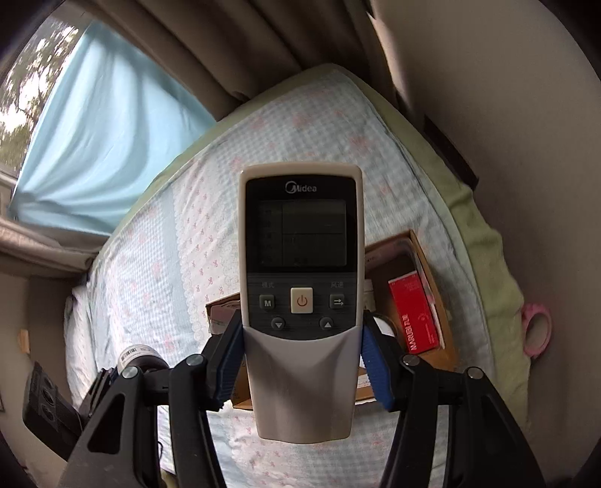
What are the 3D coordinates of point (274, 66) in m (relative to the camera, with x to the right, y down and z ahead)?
(-0.078, -0.556, 0.499)

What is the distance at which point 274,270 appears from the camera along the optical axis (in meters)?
0.10

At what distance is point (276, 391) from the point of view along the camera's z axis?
0.337 ft

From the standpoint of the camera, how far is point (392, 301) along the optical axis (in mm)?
310

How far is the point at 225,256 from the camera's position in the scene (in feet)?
1.52

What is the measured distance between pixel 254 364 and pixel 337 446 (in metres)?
0.34

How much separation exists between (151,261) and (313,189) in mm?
677

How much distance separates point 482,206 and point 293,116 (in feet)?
1.72

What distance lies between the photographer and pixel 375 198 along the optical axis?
353 millimetres

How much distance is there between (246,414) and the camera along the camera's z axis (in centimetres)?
38.2

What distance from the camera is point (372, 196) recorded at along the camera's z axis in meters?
0.36

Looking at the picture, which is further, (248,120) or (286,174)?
(248,120)

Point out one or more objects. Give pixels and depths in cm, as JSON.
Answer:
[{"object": "white Midea remote control", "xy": [301, 270], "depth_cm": 9.8}, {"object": "jar", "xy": [141, 357], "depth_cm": 15.7}]

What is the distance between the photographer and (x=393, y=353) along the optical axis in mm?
81

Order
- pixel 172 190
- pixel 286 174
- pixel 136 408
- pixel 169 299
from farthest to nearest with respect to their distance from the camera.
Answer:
pixel 172 190, pixel 169 299, pixel 286 174, pixel 136 408

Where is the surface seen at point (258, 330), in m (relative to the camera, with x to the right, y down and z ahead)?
(-0.020, 0.034, 0.102)

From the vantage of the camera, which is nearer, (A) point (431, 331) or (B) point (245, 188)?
(B) point (245, 188)

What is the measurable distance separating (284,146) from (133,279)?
64.5cm
